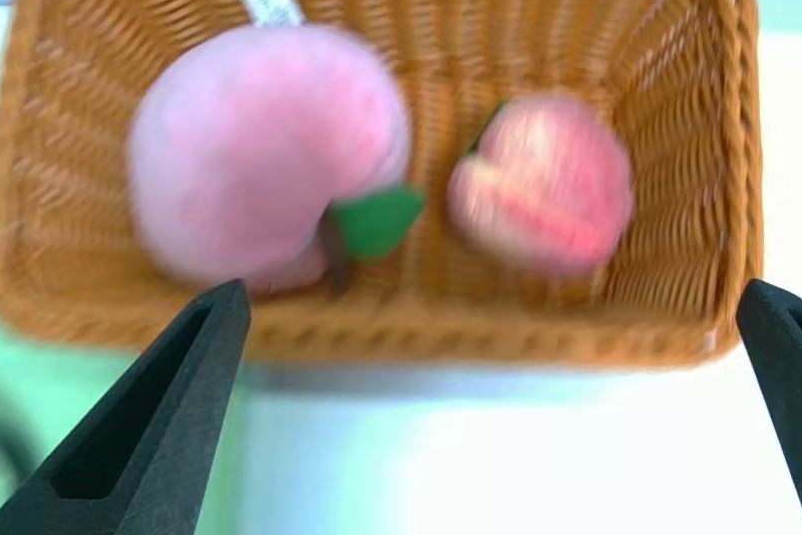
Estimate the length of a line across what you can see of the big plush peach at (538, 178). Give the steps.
True size ≈ 7.1 cm
Edges: (479, 144), (623, 229)
Apparent size = √((623 − 479)² + (229 − 144)²) = 167 px
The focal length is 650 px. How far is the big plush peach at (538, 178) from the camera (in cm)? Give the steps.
Depth = focal length × true size ÷ apparent size = 650 × 7.1 ÷ 167 = 27.6 cm
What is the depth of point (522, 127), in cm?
26.6
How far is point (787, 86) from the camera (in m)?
0.353
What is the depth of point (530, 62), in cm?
33.0
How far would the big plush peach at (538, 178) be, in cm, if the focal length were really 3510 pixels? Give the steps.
Depth = focal length × true size ÷ apparent size = 3510 × 7.1 ÷ 167 = 149.2 cm
